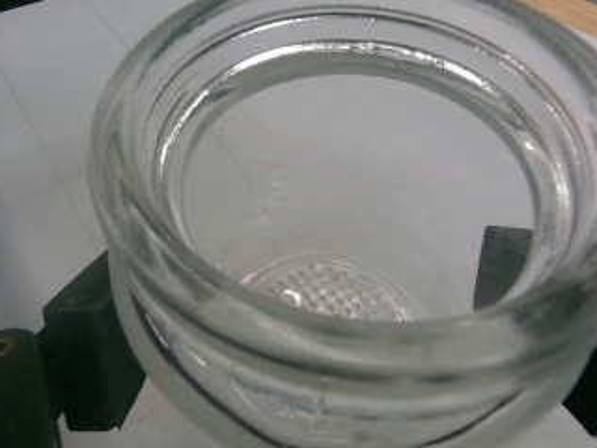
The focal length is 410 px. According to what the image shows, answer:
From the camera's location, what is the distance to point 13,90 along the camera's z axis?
300 mm

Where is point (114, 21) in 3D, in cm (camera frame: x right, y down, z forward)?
(-16.4, -18.0, 35.7)

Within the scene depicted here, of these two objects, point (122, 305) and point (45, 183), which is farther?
point (45, 183)

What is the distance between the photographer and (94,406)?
67mm

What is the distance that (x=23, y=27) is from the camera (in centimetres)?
35.3

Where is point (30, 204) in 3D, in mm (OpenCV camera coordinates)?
(-157, -12, 235)

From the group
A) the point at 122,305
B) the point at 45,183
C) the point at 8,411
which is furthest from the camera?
the point at 45,183

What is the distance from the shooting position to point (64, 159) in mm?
256

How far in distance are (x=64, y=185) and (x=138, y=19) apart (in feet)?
0.644

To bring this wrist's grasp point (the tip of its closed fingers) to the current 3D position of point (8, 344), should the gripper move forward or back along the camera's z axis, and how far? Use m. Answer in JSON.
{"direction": "back", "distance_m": 0.054}

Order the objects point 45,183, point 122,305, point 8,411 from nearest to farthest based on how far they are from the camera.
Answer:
point 8,411, point 122,305, point 45,183

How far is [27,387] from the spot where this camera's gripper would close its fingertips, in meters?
0.075

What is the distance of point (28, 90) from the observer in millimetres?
300

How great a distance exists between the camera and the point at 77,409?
6.7cm

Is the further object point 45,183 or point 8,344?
point 45,183

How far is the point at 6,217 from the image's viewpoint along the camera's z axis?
22.9 cm

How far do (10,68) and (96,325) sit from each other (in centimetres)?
34.9

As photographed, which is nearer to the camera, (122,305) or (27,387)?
(27,387)

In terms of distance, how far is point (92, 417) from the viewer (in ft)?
0.221

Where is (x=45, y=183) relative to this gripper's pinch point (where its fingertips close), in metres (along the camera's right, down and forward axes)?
(-0.162, -0.031, 0.132)

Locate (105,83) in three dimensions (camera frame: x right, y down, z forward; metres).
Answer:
(-0.146, -0.107, 0.304)

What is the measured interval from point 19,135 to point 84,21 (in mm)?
149

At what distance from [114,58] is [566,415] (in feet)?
1.204

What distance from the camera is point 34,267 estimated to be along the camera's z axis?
0.209m

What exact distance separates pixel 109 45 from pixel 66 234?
0.635 ft

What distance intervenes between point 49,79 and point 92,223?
0.517ft
